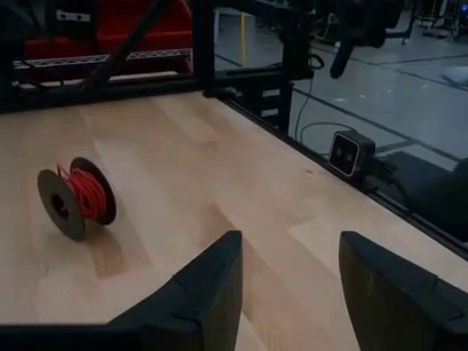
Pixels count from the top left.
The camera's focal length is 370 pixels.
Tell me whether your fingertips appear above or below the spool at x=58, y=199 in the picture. Below.
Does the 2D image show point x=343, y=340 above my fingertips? No.
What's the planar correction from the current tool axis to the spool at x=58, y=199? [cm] 18.9 centimetres to the left, 6.9 centimetres down.
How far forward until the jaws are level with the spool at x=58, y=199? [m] Approx. 0.206 metres.
